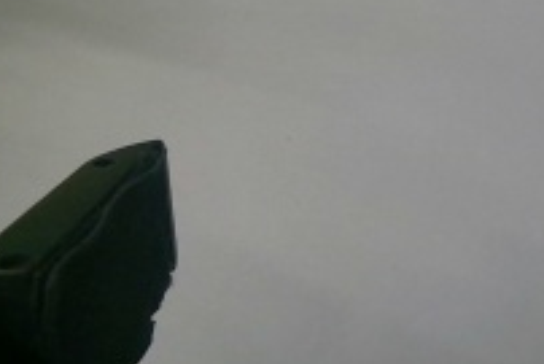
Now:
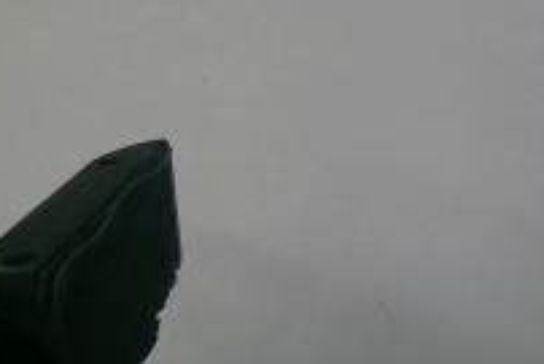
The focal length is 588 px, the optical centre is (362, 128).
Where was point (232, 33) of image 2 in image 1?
[312, 89]
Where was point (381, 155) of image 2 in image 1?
[465, 224]
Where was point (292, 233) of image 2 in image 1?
[382, 303]
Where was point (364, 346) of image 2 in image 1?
out of view
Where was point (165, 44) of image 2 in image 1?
[247, 98]
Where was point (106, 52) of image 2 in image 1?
[191, 104]
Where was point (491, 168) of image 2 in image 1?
out of view
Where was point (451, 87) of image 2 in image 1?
[531, 154]
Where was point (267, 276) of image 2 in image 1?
[361, 347]
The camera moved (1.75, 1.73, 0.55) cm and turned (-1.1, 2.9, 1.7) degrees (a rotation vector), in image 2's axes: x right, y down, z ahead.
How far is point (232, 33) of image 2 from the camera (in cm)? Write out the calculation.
Match in image 1: (312, 89)
Lens distortion: small
Corrected for the turn = (312, 89) rotated by (1.1, -2.9, -1.7) degrees = (280, 79)
Disparity in x = 280 - 232 = 48 px
Pixels from centre = 280 - 362 = -82 px
Depth = (focal length * move right - pixels from centre * move ahead) / disparity = (588 * 1.75 - (-82) * 0.55) / 48 = (1029 - (-45.1)) / 48 = 1074.1 / 48 = 22.4 cm
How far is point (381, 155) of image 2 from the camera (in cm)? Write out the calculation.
Match in image 1: (465, 224)
Lens distortion: small
Corrected for the turn = (465, 224) rotated by (1.1, -2.9, -1.7) degrees = (437, 209)
Disparity in x = 437 - 381 = 56 px
Pixels from centre = 437 - 362 = 75 px
Depth = (focal length * move right - pixels from centre * move ahead) / disparity = (588 * 1.75 - 75 * 0.55) / 56 = (1029 - 41.25) / 56 = 987.75 / 56 = 17.6 cm
